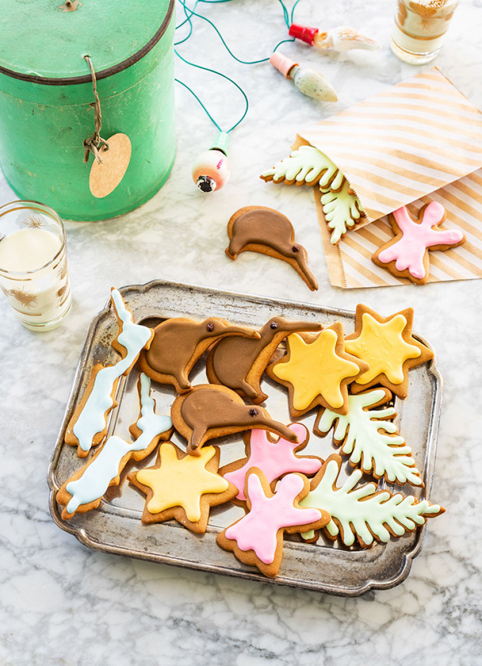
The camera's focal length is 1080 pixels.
The surface at x=212, y=418 appears at a camera distance of 87.8 centimeters.
The new zealand map cookie at x=106, y=382 appears at a camera distance of 89.8 centimeters.
The metal baking tray appears at a camera distance of 85.4 centimeters.
The pink iced cookie at x=270, y=521 appears at a camera distance of 85.0 centimeters.
The twine on tin appears at a camera distance of 89.0 centimeters.
The brown iced kiwi cookie at x=218, y=417 appears at a camera distance of 87.9 centimeters.
The fern leaf cookie at x=363, y=508 appears at a camera distance of 86.0 centimeters.
In camera coordinates, the surface at x=192, y=217 has a depth of 103.2 centimeters.
